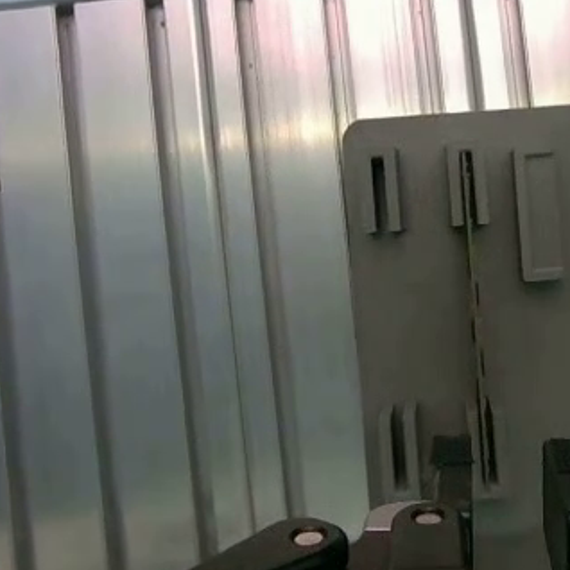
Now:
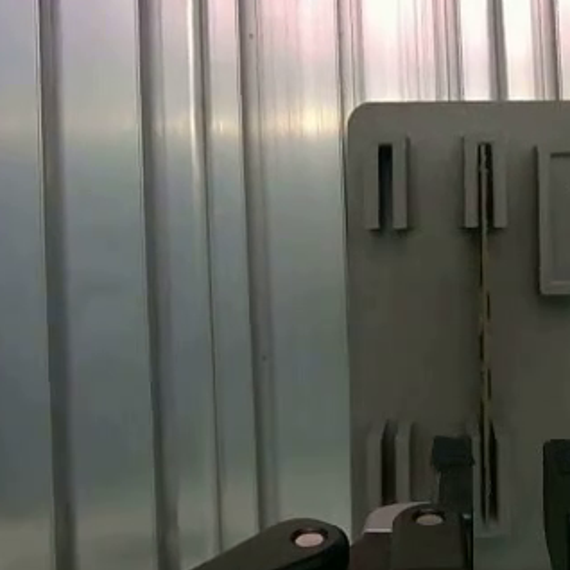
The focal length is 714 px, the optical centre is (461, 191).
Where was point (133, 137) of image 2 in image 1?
[151, 164]
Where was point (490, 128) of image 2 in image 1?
[469, 136]
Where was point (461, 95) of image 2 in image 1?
[443, 107]
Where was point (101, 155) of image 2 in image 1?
[123, 183]
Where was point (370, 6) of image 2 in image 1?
[355, 32]
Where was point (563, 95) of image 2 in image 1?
[534, 101]
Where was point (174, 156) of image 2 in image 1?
[189, 179]
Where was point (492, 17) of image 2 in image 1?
[465, 35]
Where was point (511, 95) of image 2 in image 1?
[488, 104]
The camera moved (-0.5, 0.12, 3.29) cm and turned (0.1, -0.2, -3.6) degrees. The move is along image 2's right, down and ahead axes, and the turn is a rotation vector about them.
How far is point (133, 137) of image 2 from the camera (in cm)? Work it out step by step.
Same point in image 1: (151, 164)
Lens distortion: small
Corrected for the turn = (151, 164) rotated by (-0.1, 0.2, 3.6) degrees = (156, 146)
Shift in x = 156 - 133 = 23 px
Pixels from centre = 156 - 461 = -305 px
Depth = (focal length × move right - pixels from centre × move ahead) / shift = (714 × (-0.5) - (-305) × 3.29) / 23 = (-357 - (-1003.45)) / 23 = 646.45 / 23 = 28.1 cm
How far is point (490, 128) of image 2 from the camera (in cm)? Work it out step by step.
Same point in image 1: (469, 136)
Lens distortion: small
Corrected for the turn = (469, 136) rotated by (-0.1, 0.2, 3.6) degrees = (475, 138)
Shift in x = 475 - 490 = -15 px
Pixels from centre = 475 - 461 = 14 px
Depth = (focal length × move right - pixels from centre × move ahead) / shift = (714 × (-0.5) - 14 × 3.29) / (-15) = (-357 - 46.06) / (-15) = -403.06 / (-15) = 26.9 cm
